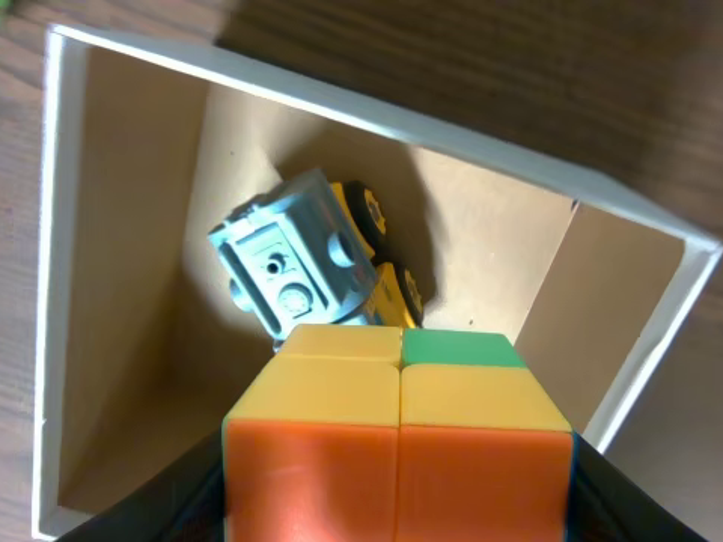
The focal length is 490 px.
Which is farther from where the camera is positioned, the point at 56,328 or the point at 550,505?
the point at 56,328

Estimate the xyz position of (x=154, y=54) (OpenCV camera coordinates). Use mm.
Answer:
(-54, -57, 131)

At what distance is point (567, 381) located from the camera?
191mm

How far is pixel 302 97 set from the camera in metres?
0.138

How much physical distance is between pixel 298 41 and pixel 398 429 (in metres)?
0.193

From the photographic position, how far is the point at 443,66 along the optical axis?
212 mm

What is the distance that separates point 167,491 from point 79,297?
4.72 inches

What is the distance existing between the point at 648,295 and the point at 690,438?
179 millimetres

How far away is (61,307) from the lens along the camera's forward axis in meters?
0.158

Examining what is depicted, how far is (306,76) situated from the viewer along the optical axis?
21.9 centimetres

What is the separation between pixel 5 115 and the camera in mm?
240

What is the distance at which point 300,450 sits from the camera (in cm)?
7.0

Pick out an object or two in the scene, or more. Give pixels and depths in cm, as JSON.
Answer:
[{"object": "coloured cube", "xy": [399, 414], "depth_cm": 7.2}, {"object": "container", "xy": [45, 301], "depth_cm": 15.1}]

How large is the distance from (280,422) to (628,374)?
0.129m

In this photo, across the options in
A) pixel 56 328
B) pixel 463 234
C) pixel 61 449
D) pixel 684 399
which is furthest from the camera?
pixel 684 399

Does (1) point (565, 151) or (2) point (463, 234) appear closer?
(1) point (565, 151)

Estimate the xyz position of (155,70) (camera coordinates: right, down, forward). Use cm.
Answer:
(-7.0, -6.9, 17.1)

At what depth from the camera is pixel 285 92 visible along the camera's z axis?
0.138 metres
